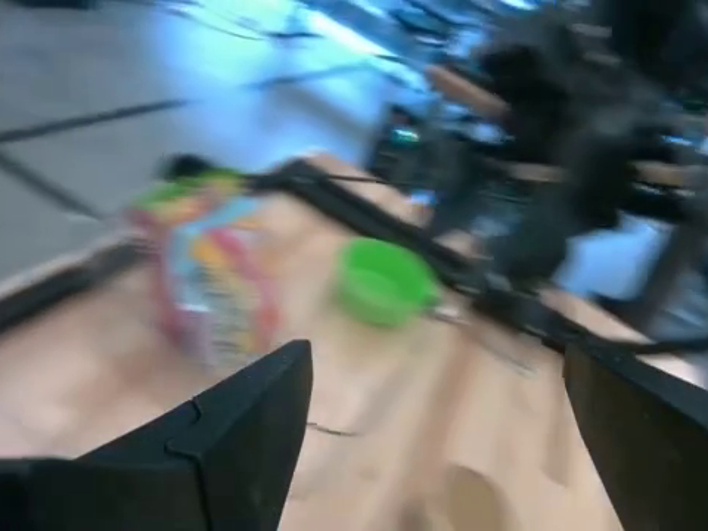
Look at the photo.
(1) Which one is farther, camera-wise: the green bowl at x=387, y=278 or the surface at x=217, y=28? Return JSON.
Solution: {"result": "surface at x=217, y=28"}
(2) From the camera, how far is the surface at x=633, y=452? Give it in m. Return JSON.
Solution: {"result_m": 0.08}
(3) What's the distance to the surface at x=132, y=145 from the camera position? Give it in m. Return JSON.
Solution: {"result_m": 2.27}
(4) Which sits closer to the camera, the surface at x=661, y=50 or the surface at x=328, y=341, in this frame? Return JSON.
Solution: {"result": "surface at x=661, y=50"}
